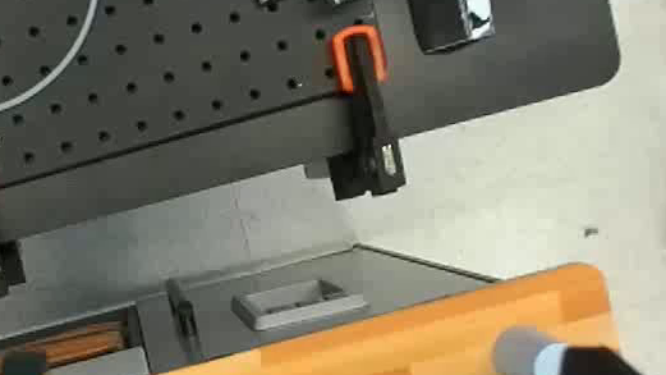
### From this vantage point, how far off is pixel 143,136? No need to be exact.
Around 24 inches.

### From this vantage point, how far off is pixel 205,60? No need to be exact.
Around 24 inches.

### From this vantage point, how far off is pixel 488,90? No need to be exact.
Around 26 inches.

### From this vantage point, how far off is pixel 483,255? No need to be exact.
Around 55 inches.

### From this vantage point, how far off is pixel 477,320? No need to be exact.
Around 32 inches.

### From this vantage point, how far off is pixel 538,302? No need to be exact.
Around 32 inches.

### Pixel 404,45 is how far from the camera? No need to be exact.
Around 25 inches.

